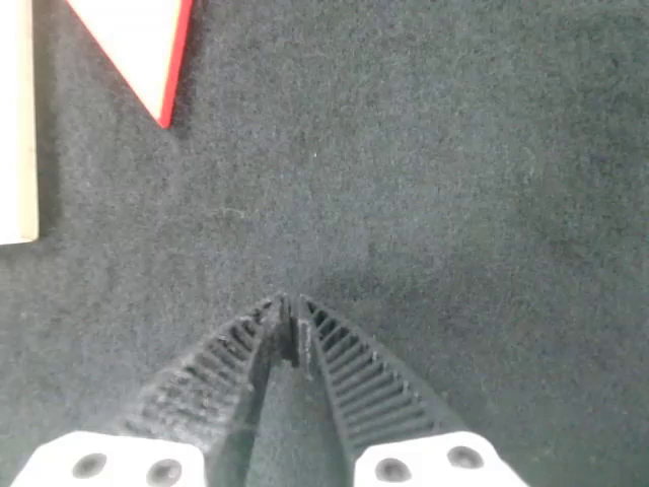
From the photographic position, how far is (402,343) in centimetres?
13.1

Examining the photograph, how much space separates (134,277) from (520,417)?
116mm

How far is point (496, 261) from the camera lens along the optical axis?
0.443 feet

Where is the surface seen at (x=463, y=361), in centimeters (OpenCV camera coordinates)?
(4.1, 3.6, 13.1)

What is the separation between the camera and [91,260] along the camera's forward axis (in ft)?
0.451

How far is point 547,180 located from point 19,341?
16.2 cm

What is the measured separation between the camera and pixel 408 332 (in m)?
0.131

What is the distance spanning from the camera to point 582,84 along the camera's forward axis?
0.137 m

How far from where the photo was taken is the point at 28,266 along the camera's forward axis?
0.140 metres

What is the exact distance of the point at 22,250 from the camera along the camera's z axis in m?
0.140

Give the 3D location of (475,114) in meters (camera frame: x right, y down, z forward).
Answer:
(0.047, -0.036, 0.138)

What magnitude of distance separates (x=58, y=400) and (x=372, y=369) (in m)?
0.093

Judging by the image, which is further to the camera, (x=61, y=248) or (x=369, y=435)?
(x=61, y=248)

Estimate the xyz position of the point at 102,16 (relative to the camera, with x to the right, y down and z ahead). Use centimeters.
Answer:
(-6.6, -6.7, 14.1)

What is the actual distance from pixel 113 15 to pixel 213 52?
0.032 meters

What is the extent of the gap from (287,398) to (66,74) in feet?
0.388

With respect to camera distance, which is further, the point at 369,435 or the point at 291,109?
the point at 291,109

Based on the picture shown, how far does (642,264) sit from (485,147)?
56 mm

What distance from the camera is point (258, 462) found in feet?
0.434

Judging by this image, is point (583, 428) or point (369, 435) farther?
point (583, 428)

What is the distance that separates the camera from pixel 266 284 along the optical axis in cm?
13.4
